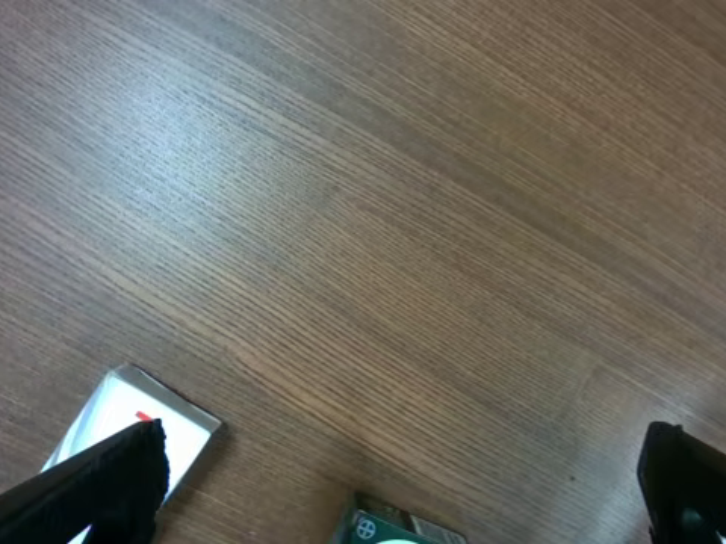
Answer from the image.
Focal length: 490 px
Measured from the camera, the spot at pixel (371, 299) is 24cm away.
Measured from the camera, the spot at pixel (2, 213) is 24cm away.
Measured from the camera, the spot at pixel (590, 52) is 26cm away.
From where the picture was taken, the spot at pixel (378, 147) is about 25cm away.
